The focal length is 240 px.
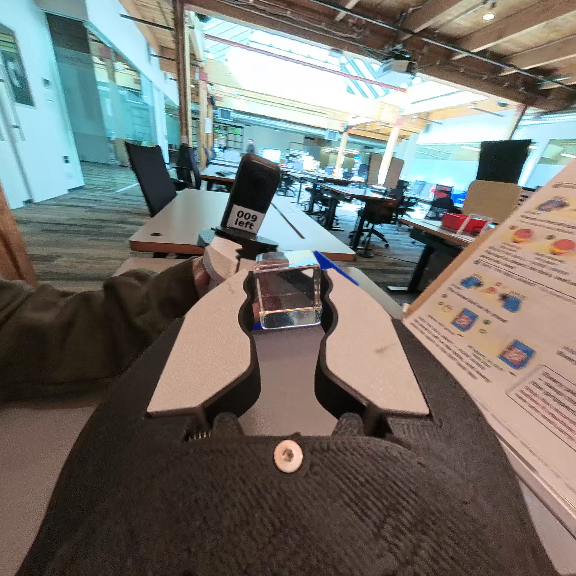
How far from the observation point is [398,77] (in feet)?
14.13

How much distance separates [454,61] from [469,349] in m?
6.86

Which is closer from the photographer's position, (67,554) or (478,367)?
(67,554)

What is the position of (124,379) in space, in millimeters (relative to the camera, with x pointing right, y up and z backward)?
(-47, -26, -69)

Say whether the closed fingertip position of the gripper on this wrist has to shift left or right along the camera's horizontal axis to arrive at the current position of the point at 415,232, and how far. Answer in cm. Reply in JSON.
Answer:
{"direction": "right", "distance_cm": 110.7}

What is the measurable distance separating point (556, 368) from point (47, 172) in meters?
5.52

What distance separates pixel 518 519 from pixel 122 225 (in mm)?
3885

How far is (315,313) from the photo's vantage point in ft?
0.46

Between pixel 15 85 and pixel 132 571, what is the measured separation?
17.521 ft

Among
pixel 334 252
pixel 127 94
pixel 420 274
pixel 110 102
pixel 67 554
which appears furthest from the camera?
pixel 127 94

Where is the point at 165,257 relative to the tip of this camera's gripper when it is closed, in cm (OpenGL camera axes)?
(-39.1, 8.8, -62.4)

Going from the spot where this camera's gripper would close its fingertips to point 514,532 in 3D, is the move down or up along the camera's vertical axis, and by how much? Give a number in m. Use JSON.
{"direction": "down", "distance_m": 0.052}

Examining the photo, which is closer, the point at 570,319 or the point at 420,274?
the point at 570,319

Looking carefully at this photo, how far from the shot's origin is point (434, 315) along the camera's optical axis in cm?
34.8

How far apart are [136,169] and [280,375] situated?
1.15 metres

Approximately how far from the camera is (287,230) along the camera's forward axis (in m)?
1.07

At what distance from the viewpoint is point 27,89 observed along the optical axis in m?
3.29

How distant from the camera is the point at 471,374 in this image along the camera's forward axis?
28.3cm

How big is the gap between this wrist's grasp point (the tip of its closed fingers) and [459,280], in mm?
315

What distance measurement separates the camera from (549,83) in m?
4.96

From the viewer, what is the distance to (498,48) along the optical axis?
446.4 cm

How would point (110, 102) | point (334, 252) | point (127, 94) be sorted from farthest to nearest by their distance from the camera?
point (127, 94) → point (110, 102) → point (334, 252)

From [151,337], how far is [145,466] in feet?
1.01

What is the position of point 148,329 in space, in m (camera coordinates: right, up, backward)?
(-0.180, -0.053, -0.313)

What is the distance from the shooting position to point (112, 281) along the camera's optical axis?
1.026ft

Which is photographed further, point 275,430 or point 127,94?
point 127,94

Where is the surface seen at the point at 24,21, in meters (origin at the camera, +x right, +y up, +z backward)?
(-3.507, 3.547, -3.212)
